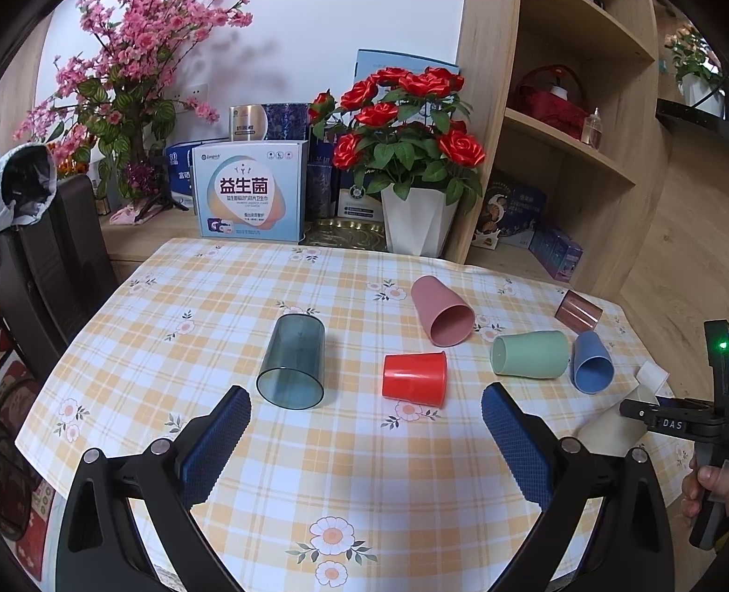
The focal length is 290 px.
Work out which of pixel (557, 309) and pixel (292, 87) is closer to the camera.
pixel (557, 309)

What's the z-distance of the box @ (248, 195) from the camera? Answer null if you can't see it.
approximately 592 mm

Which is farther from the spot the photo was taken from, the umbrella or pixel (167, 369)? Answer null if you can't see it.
null

Which is further into the scene, the checked yellow cloth @ (320, 460) or pixel (269, 230)? Answer null if you can't see it.
pixel (269, 230)

Please report the distance between the lens and pixel (588, 211).
approximately 613 mm

How far away does the rose pot sit from the point where this was shot? Answer null if you can't see it.
approximately 536 mm

